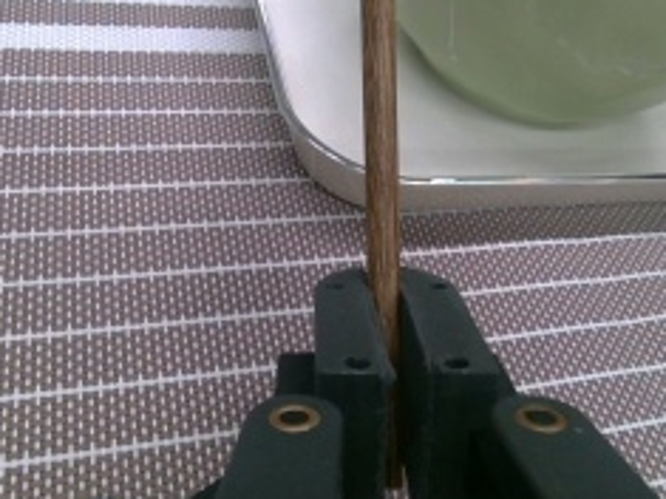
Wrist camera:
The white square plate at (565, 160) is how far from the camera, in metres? The camera is 0.185 metres from the white square plate at (565, 160).
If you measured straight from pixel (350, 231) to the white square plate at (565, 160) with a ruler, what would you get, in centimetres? Around 7.4 centimetres, point to point.
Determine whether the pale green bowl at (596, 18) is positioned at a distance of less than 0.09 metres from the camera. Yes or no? No.
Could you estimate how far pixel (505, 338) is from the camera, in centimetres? 14.6 centimetres, roughly.
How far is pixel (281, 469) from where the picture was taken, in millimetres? The depth is 62 millimetres.
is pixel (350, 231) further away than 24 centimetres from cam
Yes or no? No.
